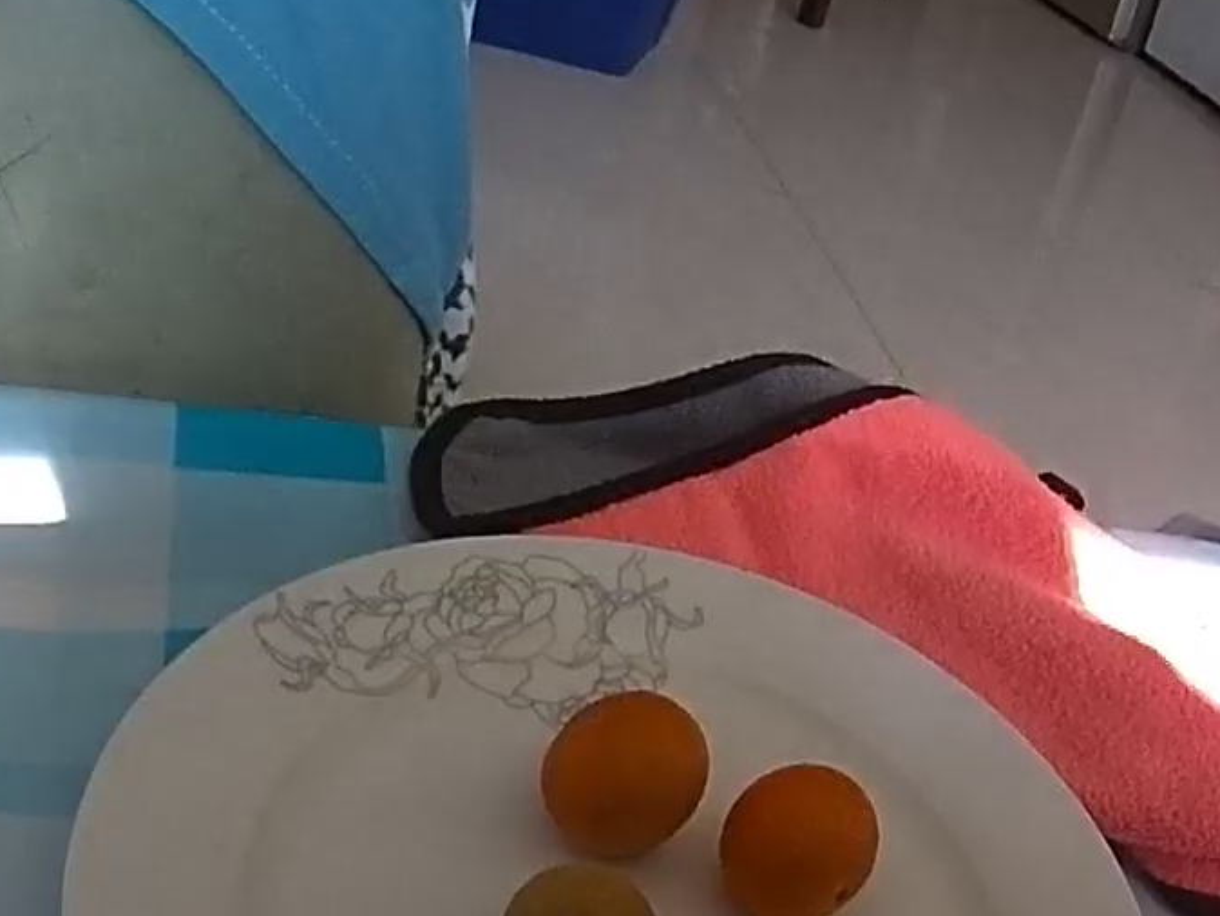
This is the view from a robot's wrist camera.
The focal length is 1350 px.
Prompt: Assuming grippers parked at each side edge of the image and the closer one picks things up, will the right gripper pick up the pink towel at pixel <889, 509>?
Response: yes

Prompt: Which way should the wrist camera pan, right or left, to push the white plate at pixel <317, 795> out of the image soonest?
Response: right

